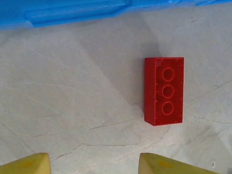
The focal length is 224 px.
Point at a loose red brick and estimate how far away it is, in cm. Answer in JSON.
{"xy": [163, 90], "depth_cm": 21.1}
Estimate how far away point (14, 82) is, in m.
0.192
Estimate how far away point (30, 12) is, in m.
0.140
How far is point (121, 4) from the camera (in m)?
0.156
